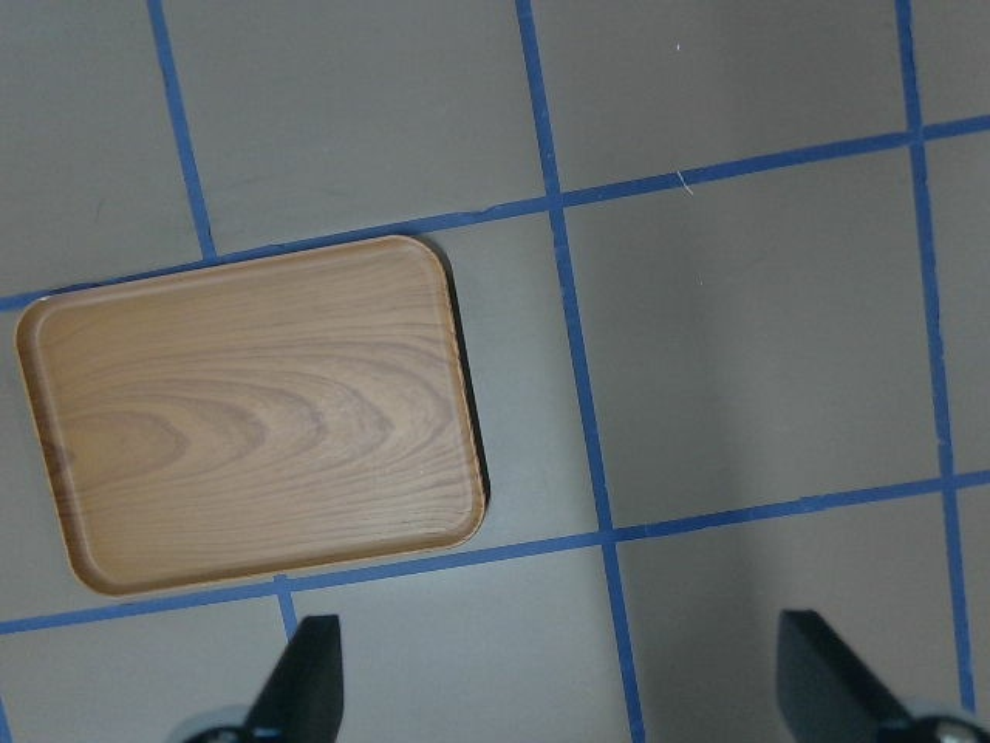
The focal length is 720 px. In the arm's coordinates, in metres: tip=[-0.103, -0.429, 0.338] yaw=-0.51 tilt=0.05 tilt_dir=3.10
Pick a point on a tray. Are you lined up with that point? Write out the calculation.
Tray: pixel (256, 417)
Spot straight below the gripper: (539, 392)
Error right in the image ≈ -0.202 m
Error up in the image ≈ -0.017 m
Image right, in the arm's axes = (cos(yaw), sin(yaw)) = (cos(-0.51), sin(-0.51)) = (0.873, -0.488)
Image up, in the arm's axes = (-sin(yaw), cos(yaw)) = (0.488, 0.873)
Move = error right * image right + error up * image up = -0.202 * (0.873, -0.488) + (-0.017) * (0.488, 0.873) = (-0.185, 0.084) m
Goal = tip + move = (-0.103, -0.429) + (-0.185, 0.084) = (-0.288, -0.345) m
Length of the move = sqrt((-0.185)^2 + 0.084^2) = 0.203 m
Lined up (within 0.02 m)? 0.203 >= 0.02, so no
